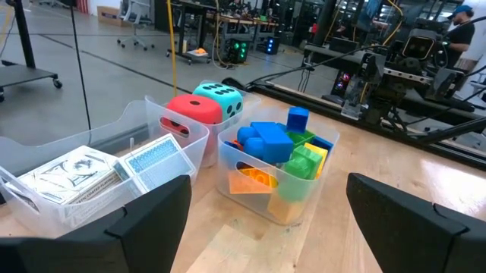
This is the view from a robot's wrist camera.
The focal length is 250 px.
Measured from the camera, the bin at (51,219) is 21.6 centimetres away.
In the left-right direction, the small blue plastic block at (298,117) is displaced from the claw by 6.9 centimetres right.
Lining the jaws up with the bin at (51,219) requires a translation of 18.2 centimetres left and 8.5 centimetres down.
Measured at the fingertips, my distance to the yellow block at (317,150) is 24.6 centimetres.
Moving straight along its axis, the tool tip reaches the level of the small blue plastic block at (298,117) after 26.5 centimetres.
